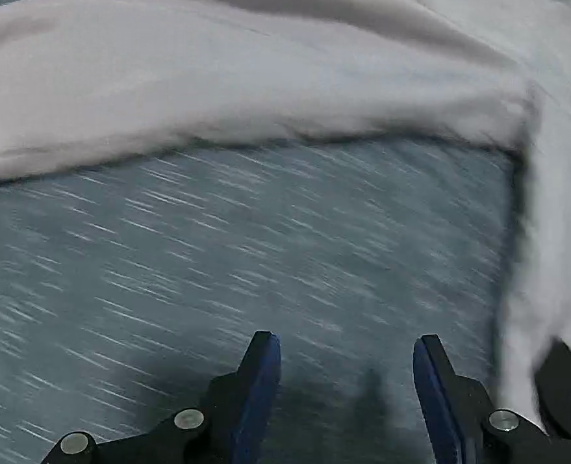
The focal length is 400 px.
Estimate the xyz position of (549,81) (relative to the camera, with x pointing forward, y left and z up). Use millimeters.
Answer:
(256, -207, 124)

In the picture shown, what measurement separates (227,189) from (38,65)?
0.457 feet

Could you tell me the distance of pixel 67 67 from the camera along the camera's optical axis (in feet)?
0.620

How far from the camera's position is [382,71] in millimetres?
224

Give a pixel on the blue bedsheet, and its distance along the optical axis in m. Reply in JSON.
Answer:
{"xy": [84, 288], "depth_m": 0.158}

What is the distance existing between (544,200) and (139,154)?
221mm

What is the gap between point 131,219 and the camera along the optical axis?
0.175 m

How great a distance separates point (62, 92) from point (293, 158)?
0.431ft

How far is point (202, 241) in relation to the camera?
6.98 inches

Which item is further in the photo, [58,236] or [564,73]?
[564,73]

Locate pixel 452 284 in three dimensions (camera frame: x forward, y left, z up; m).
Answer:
(0.193, -0.085, -0.027)

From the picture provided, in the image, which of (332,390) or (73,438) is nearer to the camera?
(73,438)

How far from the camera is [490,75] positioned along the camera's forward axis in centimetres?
23.1

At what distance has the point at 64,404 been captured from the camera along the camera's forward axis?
0.136m

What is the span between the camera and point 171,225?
17.8 centimetres

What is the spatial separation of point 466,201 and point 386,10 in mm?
132

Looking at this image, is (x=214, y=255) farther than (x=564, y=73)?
No

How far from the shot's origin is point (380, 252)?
0.627ft
